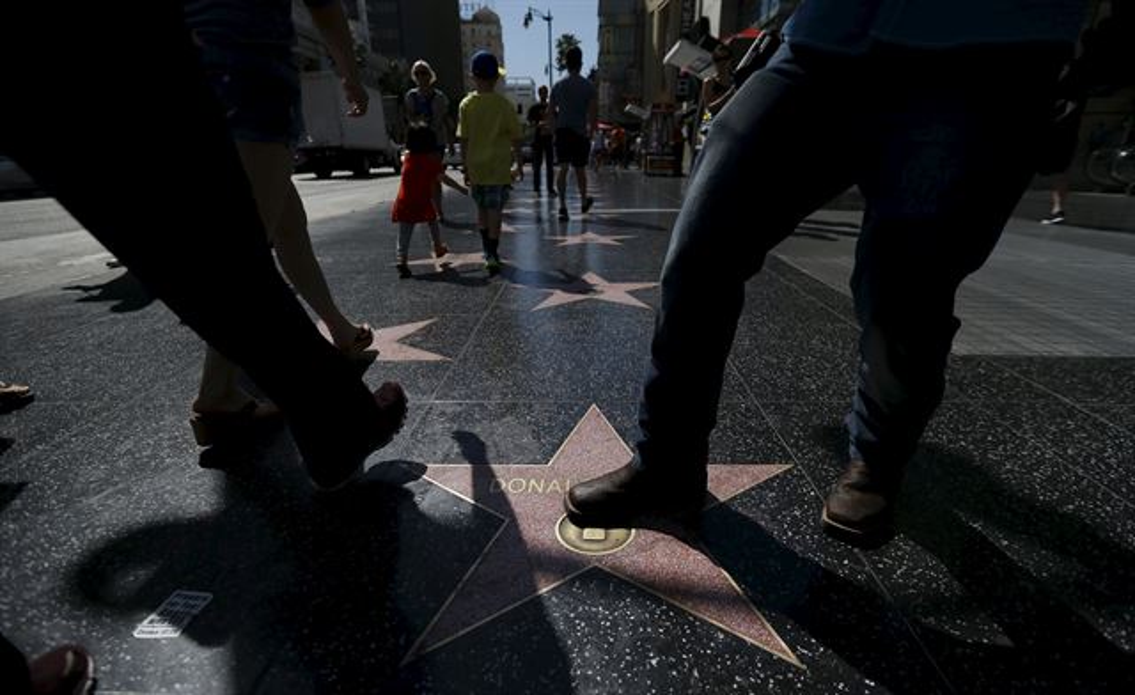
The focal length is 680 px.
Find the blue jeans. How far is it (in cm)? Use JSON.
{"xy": [905, 243], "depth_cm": 110.9}
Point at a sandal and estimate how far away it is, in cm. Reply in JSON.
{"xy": [233, 422], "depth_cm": 159.4}
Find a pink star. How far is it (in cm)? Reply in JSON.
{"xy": [555, 562], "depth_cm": 121.6}
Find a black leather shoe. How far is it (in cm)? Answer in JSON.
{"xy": [634, 497], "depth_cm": 127.1}
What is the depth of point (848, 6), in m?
1.04
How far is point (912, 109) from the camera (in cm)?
104.5
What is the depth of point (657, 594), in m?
1.14
